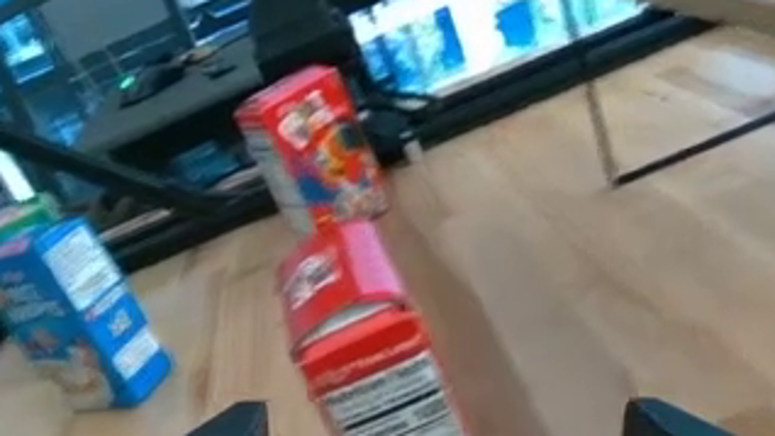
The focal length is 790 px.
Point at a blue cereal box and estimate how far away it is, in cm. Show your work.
Location: (49, 278)
Opposite edges: (17, 235), (135, 402)
Size in pixels = sqrt((135 - 17)^2 + (402 - 235)^2) = 204 px
Actual size ≈ 12.7 cm
Depth = focal length * actual size / size in pixels = 790 * 12.7 / 204 = 49.2 cm
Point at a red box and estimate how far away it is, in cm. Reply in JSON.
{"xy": [369, 364], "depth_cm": 23.7}
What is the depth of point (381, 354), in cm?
23.6
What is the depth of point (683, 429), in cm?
9.2
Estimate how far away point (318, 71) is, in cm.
59.3
